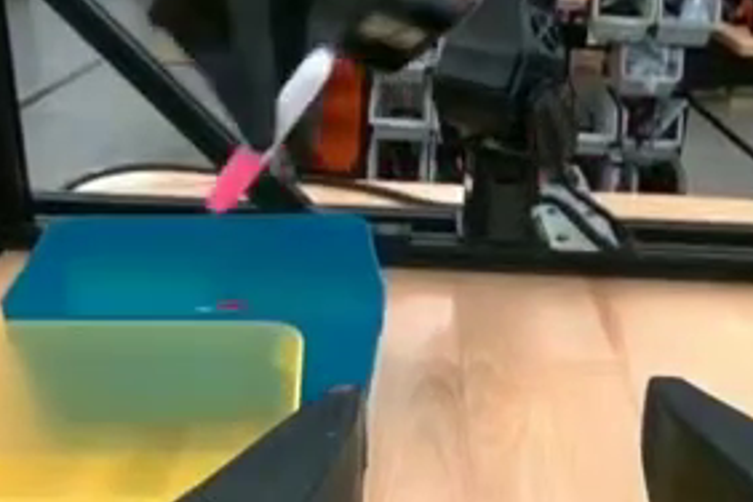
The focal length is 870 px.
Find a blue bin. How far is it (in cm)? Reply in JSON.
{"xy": [209, 289], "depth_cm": 51.2}
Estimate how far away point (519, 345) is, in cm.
52.5
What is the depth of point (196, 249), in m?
0.510
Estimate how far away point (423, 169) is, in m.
2.312
